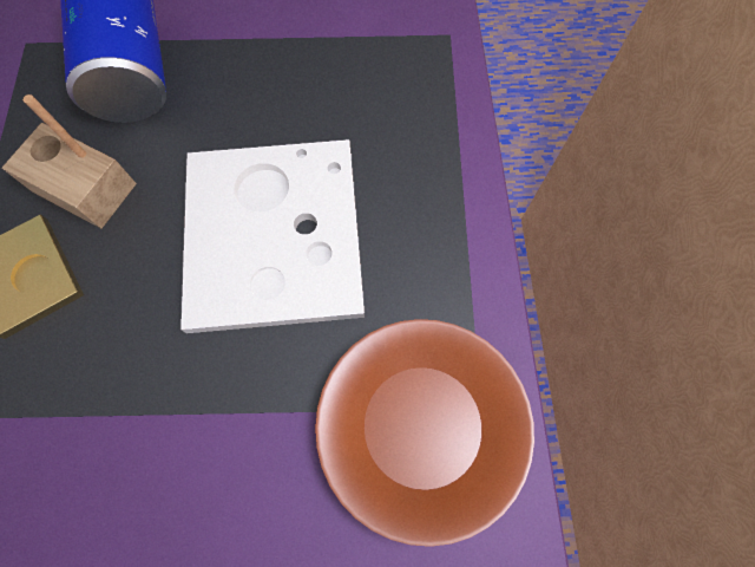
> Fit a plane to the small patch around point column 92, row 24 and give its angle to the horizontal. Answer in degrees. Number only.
1
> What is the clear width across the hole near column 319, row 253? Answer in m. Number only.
0.021
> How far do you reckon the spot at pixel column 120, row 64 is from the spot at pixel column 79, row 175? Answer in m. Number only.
0.091
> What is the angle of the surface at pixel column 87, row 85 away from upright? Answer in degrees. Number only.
0
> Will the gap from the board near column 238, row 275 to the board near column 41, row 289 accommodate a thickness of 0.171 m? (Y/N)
N
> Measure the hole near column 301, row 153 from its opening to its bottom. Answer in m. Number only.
0.009
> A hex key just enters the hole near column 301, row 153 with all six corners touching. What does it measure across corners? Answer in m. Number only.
0.009
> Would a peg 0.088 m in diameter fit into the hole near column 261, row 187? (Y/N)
N
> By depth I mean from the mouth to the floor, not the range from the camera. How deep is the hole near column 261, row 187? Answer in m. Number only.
0.011
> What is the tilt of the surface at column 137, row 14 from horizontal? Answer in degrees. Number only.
56
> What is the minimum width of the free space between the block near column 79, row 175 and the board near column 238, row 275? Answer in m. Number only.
0.047
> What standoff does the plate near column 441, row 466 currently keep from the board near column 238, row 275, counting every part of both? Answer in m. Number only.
0.019
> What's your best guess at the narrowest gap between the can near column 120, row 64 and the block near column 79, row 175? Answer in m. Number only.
0.028
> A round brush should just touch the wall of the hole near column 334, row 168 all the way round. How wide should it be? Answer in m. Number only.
0.012
